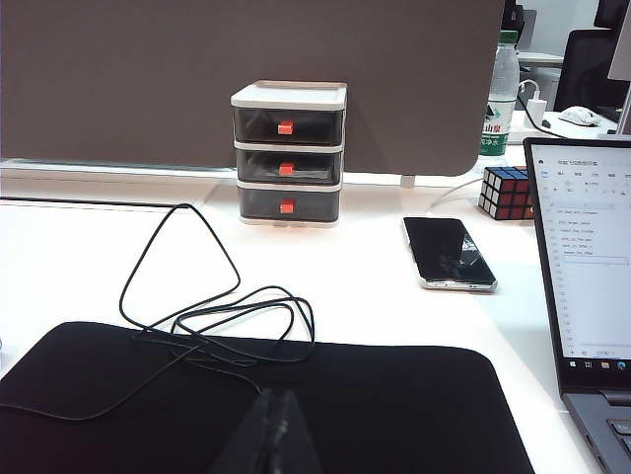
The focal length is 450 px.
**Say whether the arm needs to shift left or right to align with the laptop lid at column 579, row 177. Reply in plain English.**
With the gripper as reference, the laptop lid at column 579, row 177 sits to the right.

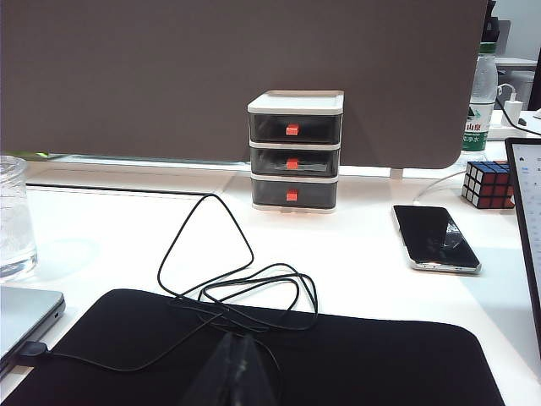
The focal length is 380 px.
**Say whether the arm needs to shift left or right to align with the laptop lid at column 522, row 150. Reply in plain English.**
With the gripper as reference, the laptop lid at column 522, row 150 sits to the right.

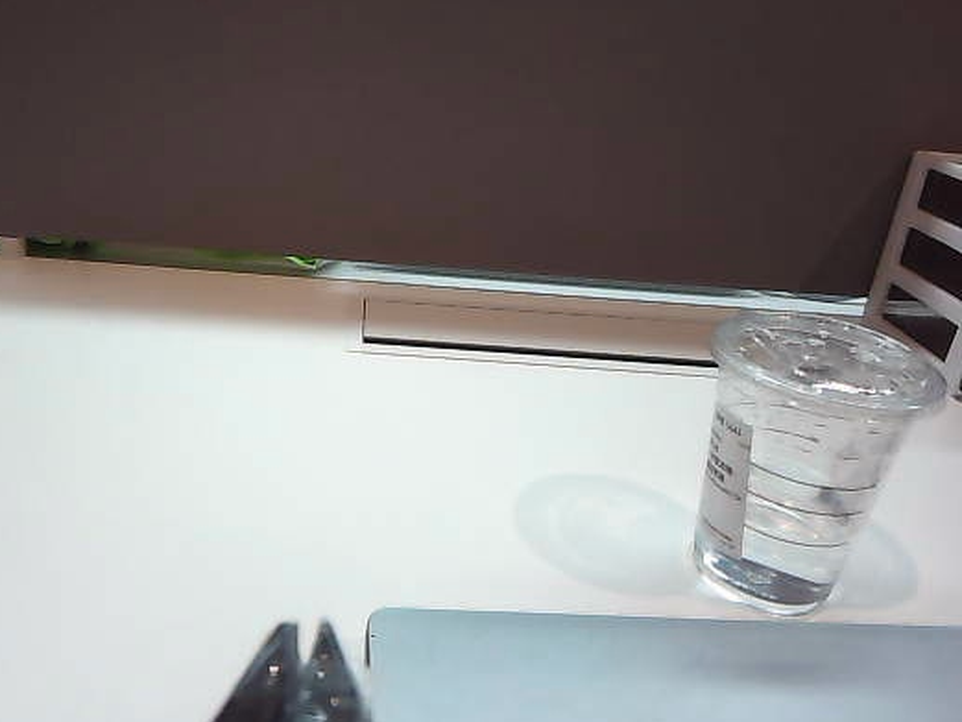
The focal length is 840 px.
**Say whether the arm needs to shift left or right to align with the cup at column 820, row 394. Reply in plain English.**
With the gripper as reference, the cup at column 820, row 394 sits to the right.

